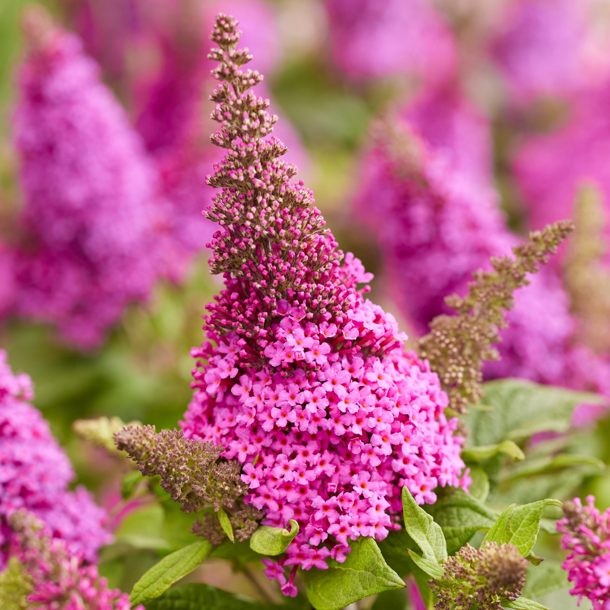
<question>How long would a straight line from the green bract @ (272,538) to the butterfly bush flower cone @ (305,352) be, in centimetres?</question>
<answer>The 3D distance between the green bract @ (272,538) and the butterfly bush flower cone @ (305,352) comes to 5.7 centimetres.</answer>
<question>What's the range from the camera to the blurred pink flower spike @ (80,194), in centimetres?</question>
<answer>Measured from the camera, the blurred pink flower spike @ (80,194) is 48.8 centimetres away.</answer>
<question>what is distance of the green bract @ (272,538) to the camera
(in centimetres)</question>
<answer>From where the picture was taken, the green bract @ (272,538) is about 28.2 centimetres away.</answer>
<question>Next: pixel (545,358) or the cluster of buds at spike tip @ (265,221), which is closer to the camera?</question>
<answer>Of the two, pixel (545,358) and the cluster of buds at spike tip @ (265,221), the one nearest the camera is the cluster of buds at spike tip @ (265,221).</answer>
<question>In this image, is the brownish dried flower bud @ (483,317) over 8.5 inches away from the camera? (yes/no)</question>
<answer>Yes.</answer>
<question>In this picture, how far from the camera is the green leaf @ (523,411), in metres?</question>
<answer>In this image, the depth of the green leaf @ (523,411) is roughly 0.375 metres.</answer>
